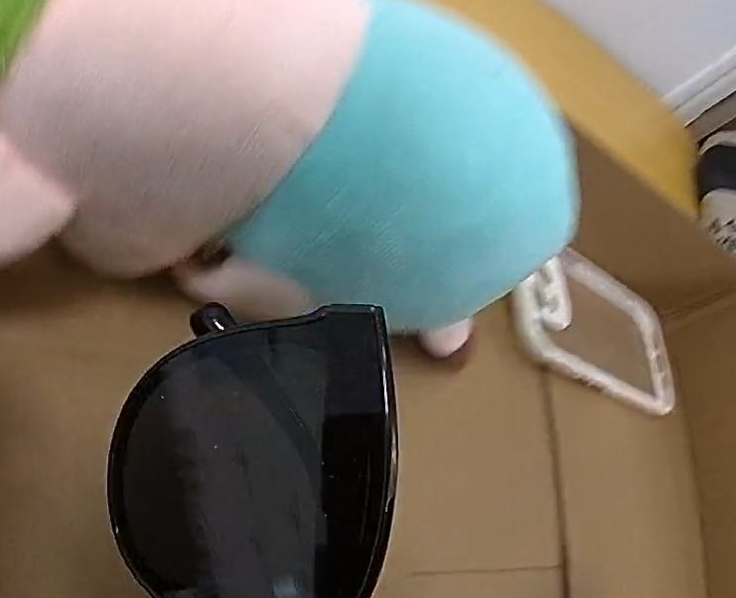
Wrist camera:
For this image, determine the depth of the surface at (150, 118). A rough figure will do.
12cm
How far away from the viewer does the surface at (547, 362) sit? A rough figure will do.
28cm
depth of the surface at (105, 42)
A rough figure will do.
11cm
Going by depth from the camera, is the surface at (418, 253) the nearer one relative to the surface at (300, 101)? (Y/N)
N
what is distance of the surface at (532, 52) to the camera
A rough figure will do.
54cm
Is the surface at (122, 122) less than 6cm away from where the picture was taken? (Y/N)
N
